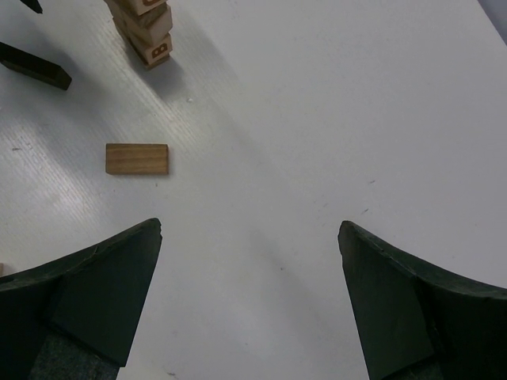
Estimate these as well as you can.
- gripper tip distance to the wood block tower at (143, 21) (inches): 8
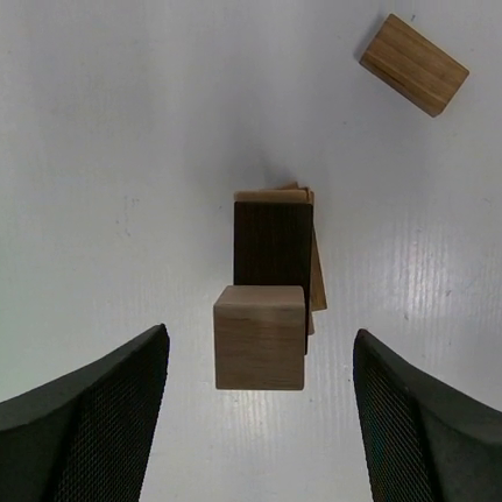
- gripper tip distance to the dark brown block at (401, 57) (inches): 8
